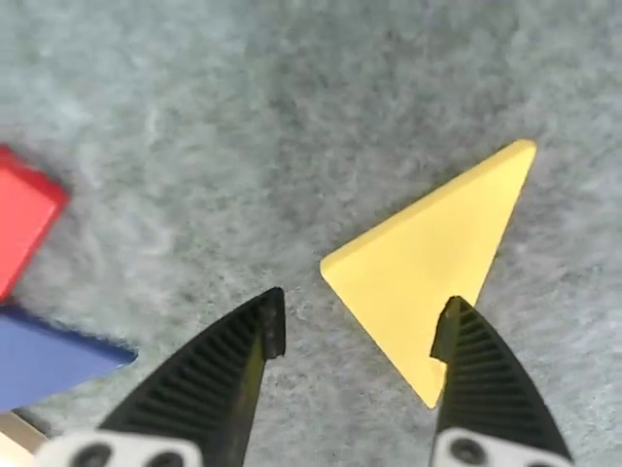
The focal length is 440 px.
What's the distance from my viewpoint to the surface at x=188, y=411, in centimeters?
8.4
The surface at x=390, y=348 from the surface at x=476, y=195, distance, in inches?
2.3
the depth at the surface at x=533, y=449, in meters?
0.072
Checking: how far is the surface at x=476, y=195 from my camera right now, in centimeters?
12.7
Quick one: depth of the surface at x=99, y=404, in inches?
7.0
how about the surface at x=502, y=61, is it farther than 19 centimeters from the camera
No.
